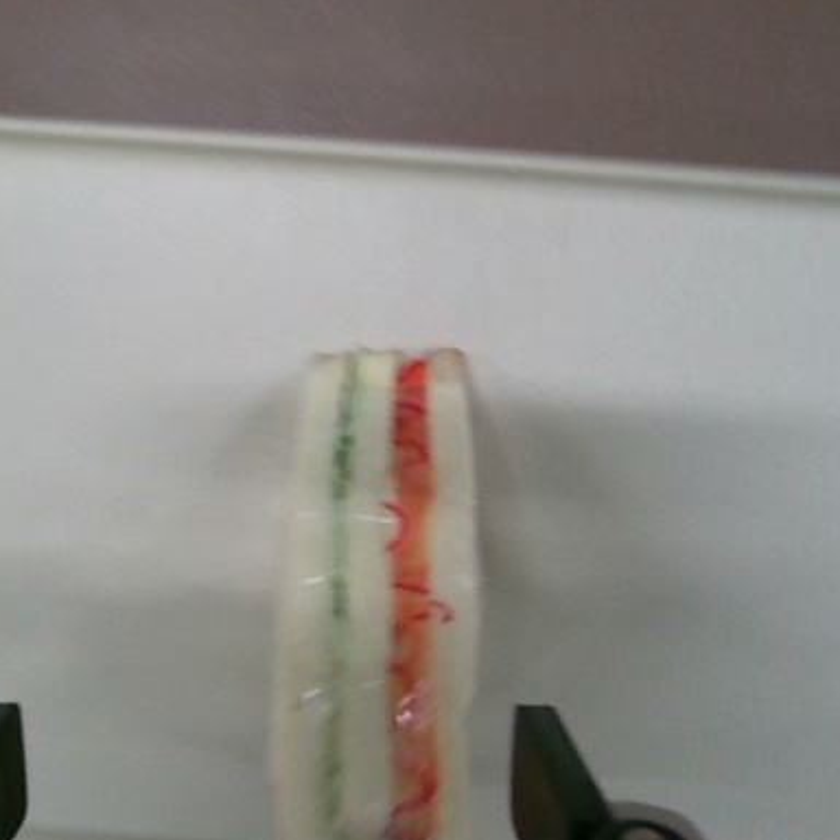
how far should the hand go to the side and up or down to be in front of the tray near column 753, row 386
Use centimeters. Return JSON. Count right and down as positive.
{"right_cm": 14.3, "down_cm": -5.4}

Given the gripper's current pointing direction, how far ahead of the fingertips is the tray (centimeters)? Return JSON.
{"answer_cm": 11.2}

